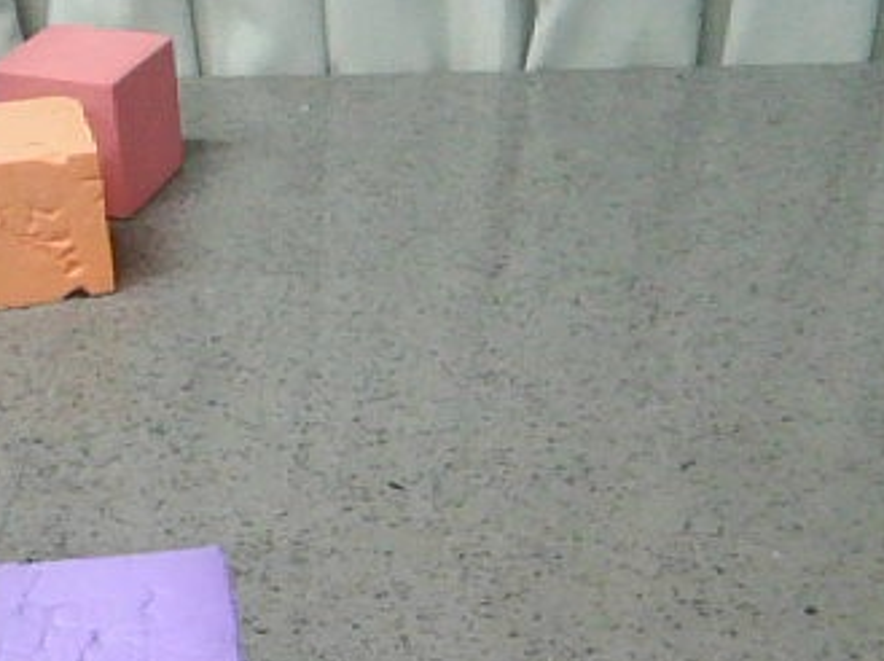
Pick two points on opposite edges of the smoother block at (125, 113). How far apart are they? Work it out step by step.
Real size ≈ 8.3 cm
Edges: (43, 31), (179, 167)
Size in pixels = √((179 − 43)² + (167 − 31)²) = 192 px
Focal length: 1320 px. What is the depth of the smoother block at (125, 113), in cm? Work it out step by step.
Distance from the camera = focal length × real size / size in pixels = 1320 × 8.3 / 192 = 57.1 cm
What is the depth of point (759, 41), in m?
0.69
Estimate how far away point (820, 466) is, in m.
0.42
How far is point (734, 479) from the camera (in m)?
0.42
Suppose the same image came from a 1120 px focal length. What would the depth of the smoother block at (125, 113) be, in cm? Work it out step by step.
Distance from the camera = focal length × real size / size in pixels = 1120 × 8.3 / 192 = 48.4 cm
